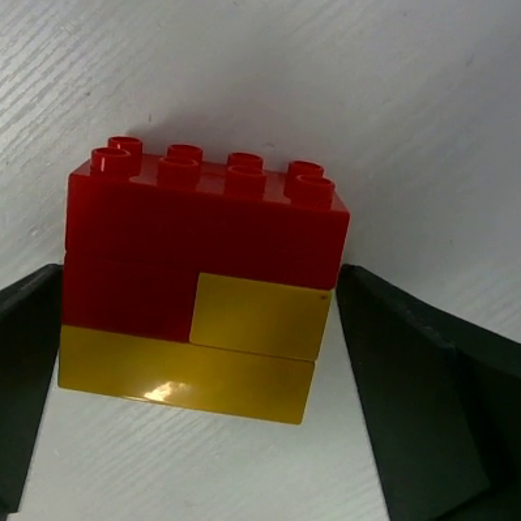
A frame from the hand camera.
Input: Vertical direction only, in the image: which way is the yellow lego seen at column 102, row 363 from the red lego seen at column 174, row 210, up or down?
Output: down
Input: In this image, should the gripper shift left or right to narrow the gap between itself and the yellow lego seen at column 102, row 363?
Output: left
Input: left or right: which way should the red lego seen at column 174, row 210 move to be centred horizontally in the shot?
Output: right
